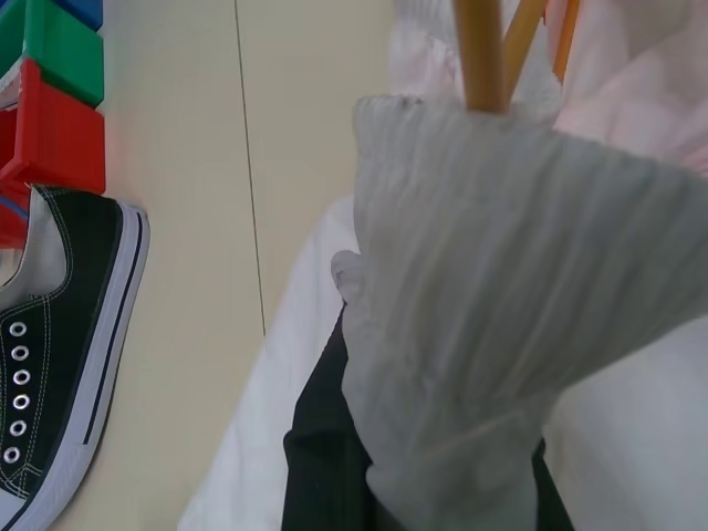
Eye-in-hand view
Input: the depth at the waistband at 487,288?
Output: Close to 5.8 cm.
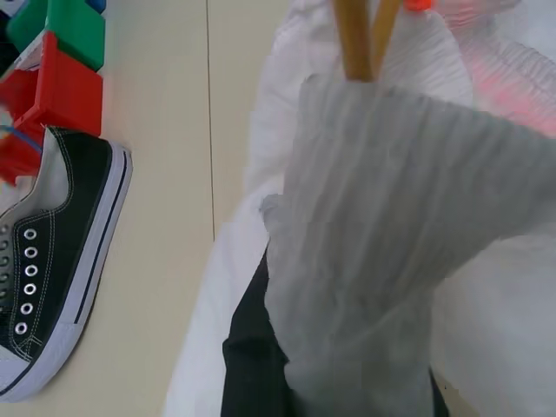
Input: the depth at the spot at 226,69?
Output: Close to 30.7 cm.
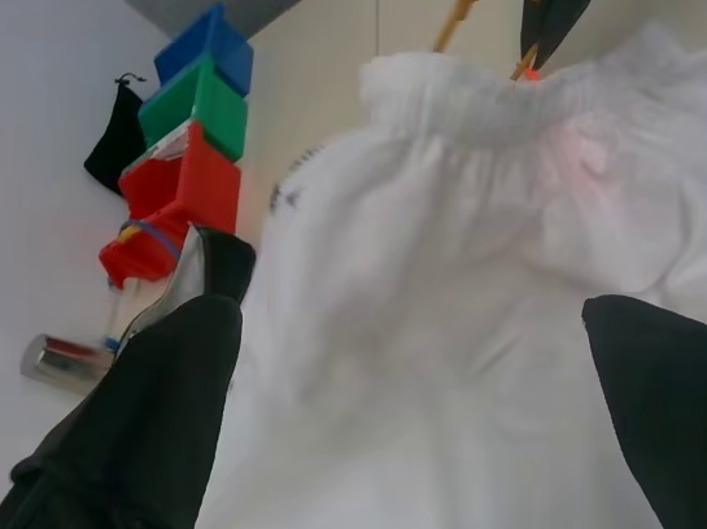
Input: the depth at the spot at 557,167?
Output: Close to 30.0 cm.
